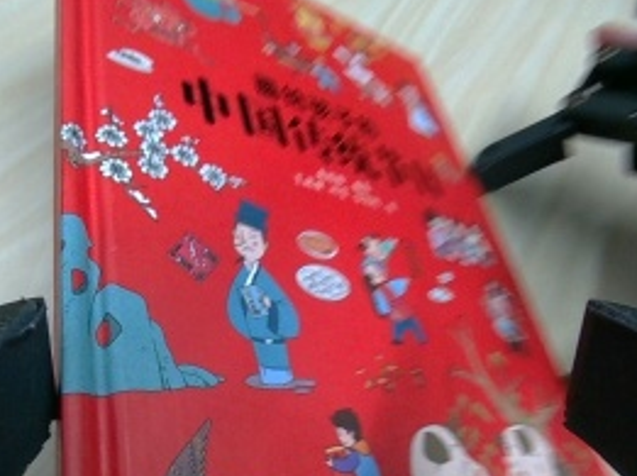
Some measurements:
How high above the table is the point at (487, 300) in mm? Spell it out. Twenty-two millimetres.
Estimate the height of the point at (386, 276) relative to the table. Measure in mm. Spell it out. Thirty-six millimetres.
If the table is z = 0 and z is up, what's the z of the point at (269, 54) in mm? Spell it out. Forty-five millimetres.
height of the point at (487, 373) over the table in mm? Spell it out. Twenty-seven millimetres.
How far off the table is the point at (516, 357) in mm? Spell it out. Twenty-one millimetres.
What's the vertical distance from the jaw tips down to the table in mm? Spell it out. Sixty-eight millimetres.
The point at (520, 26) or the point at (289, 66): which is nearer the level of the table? The point at (520, 26).
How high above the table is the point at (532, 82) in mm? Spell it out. Zero millimetres.
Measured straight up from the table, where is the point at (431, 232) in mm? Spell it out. Twenty-seven millimetres.
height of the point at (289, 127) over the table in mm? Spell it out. Forty-five millimetres.
